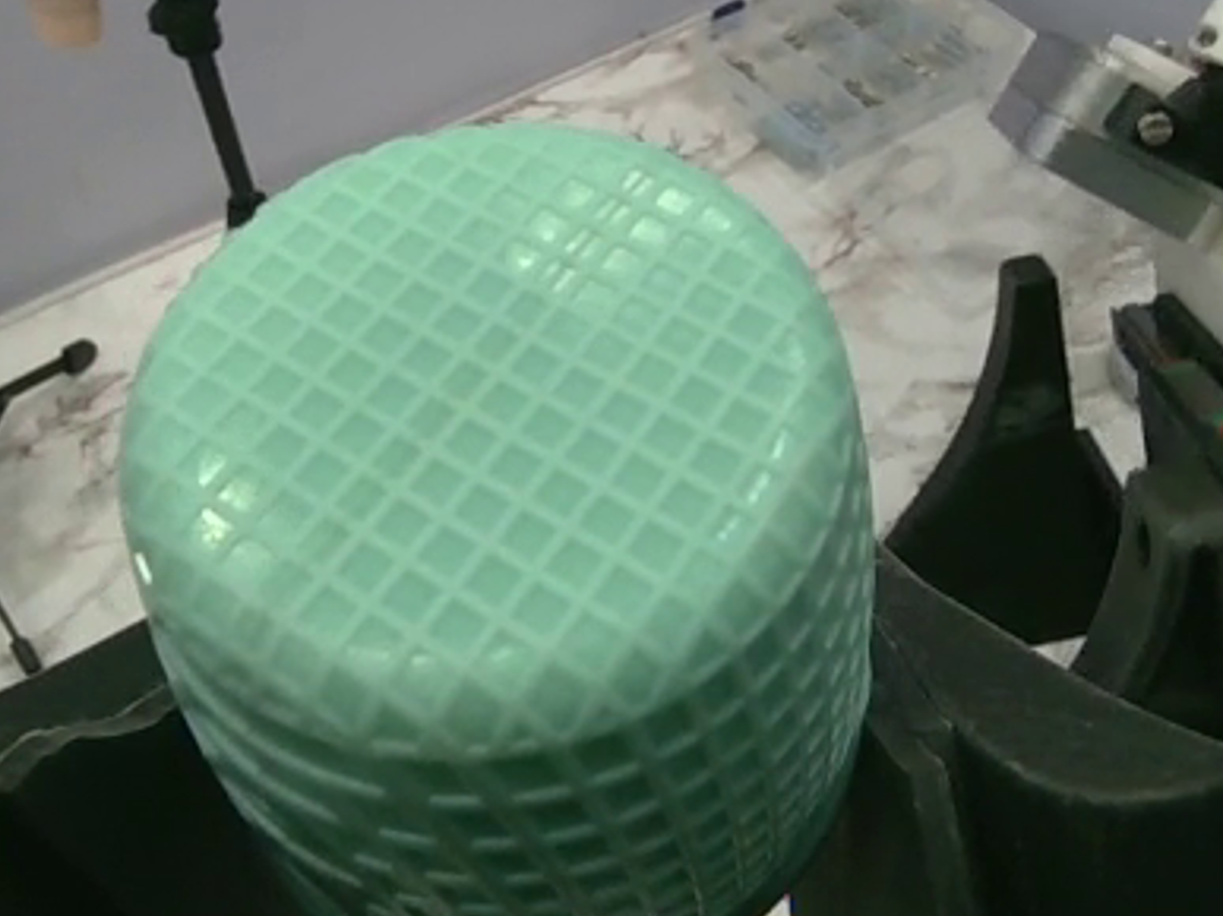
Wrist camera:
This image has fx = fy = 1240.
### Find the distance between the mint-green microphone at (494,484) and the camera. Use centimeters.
7.0 centimeters or so.

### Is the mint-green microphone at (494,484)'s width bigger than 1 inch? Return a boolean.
True

